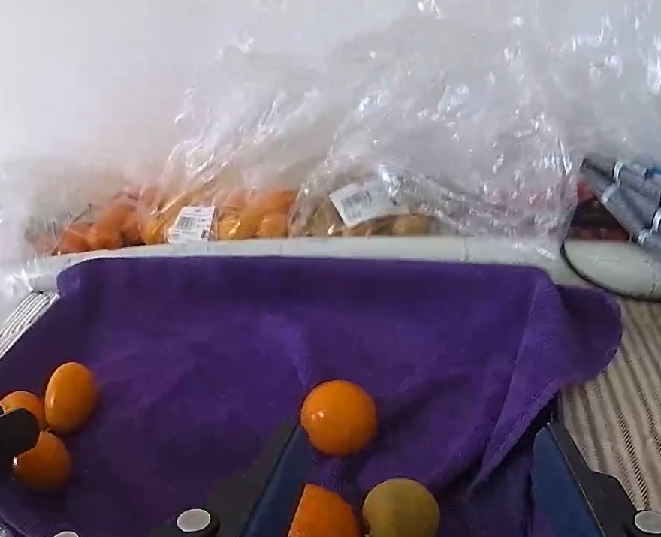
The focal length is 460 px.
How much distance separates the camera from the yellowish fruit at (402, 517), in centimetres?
Roughly 13.4cm.
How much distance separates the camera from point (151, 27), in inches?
Approximately 16.3in.
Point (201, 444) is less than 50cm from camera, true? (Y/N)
Y
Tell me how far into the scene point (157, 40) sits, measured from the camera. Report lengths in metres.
0.420m from the camera.
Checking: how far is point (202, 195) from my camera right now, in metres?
The depth is 0.423m.
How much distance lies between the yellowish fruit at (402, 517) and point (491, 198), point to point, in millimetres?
approx 215mm
